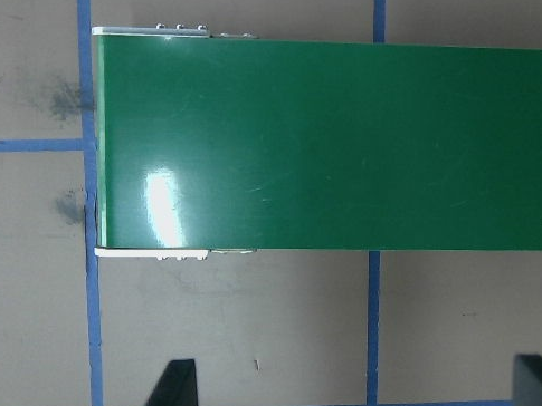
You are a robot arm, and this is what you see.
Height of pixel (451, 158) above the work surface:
6.9 cm.
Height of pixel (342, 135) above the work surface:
6.9 cm.
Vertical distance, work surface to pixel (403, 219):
7.1 cm.
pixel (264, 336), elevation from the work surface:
0.0 cm.
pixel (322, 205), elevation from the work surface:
7.0 cm.
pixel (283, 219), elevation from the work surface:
7.1 cm.
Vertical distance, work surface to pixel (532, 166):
6.9 cm.
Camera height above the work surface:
44.3 cm.
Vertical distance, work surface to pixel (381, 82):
6.9 cm.
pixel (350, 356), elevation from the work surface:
0.0 cm.
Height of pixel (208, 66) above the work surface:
7.0 cm.
